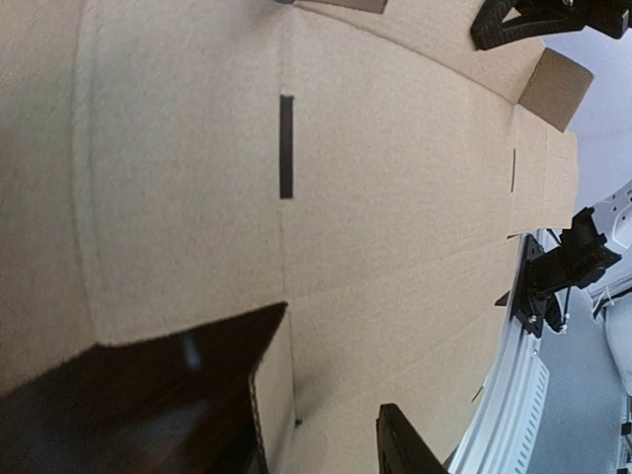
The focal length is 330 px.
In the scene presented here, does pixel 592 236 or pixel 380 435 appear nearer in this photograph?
pixel 380 435

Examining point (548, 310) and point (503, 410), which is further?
point (548, 310)

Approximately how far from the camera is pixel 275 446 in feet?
0.254

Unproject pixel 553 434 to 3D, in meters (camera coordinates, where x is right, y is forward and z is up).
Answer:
(0.304, 0.321, -0.249)

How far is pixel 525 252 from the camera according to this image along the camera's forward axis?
44.8 centimetres

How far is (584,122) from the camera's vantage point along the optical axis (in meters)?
0.417

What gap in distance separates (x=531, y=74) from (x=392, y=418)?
0.229 m

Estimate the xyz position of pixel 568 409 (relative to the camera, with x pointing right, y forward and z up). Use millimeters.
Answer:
(355, 355, -236)

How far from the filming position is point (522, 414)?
1.018ft

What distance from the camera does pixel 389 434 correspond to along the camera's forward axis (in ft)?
0.240

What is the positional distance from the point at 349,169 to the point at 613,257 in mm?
396

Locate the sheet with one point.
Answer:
[396, 197]

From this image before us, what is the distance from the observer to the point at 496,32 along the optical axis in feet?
0.381

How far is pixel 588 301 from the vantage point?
53.4 cm

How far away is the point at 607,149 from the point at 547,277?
276mm

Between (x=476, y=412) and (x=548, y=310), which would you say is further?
(x=548, y=310)

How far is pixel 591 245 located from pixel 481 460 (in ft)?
0.951

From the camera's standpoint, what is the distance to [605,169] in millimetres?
431
